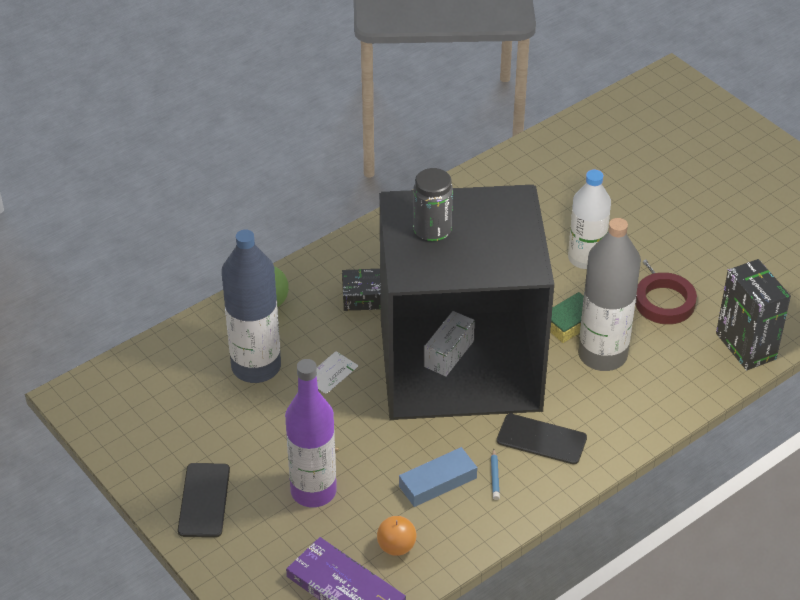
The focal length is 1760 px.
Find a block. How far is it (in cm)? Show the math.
Position in the image: (437, 476)
Endpoints: (403, 492), (471, 461)
Size in pixels = sqrt((471 - 403)^2 + (492 - 461)^2) = 75 px
Physical size: about 12.6 cm
Distance = focal length * physical size / size in pixels = 1760 * 12.6 / 75 = 295.7 cm
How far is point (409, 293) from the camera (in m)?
2.778
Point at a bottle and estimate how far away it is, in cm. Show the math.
Position in the image: (310, 441)
Endpoints: (286, 434), (333, 432)
Size in pixels = sqrt((333 - 286)^2 + (434 - 432)^2) = 47 px
Physical size: about 7.4 cm
Distance = focal length * physical size / size in pixels = 1760 * 7.4 / 47 = 277.1 cm
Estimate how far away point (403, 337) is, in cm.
312.0
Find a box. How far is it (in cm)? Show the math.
Position in the image: (449, 343)
Endpoints: (429, 368), (468, 318)
Size in pixels = sqrt((468 - 429)^2 + (368 - 318)^2) = 63 px
Physical size: about 11.2 cm
Distance = focal length * physical size / size in pixels = 1760 * 11.2 / 63 = 312.9 cm
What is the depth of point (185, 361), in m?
3.089
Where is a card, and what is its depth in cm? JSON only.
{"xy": [333, 371], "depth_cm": 307.2}
